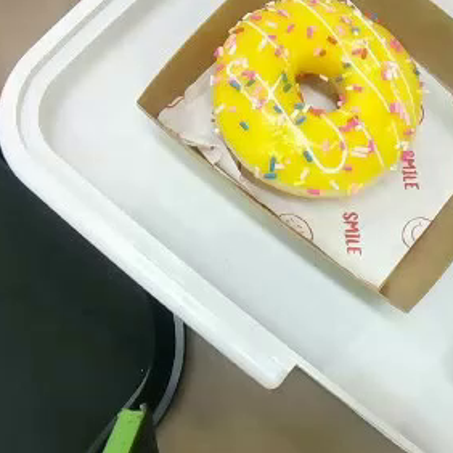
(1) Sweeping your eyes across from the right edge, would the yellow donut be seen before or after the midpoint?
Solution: before
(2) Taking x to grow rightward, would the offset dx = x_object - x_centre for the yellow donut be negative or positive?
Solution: positive
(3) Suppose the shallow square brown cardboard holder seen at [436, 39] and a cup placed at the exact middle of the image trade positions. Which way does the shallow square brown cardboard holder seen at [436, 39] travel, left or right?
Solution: left
